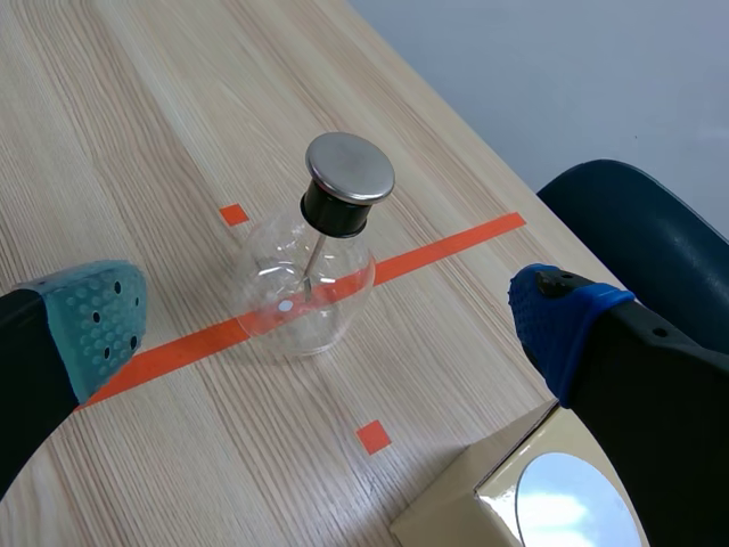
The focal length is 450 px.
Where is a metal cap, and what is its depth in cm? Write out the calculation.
Pixel: (345, 164)
Edge pixels: (308, 150), (392, 186)
Span in the image = sqrt((392 - 308)^2 + (186 - 150)^2) = 91 px
Real span ≈ 4.8 cm
Distance = focal length * real span / span in the image = 450 * 4.8 / 91 = 23.7 cm
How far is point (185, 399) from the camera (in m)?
0.284
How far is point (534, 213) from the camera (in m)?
0.554
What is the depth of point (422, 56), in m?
0.946
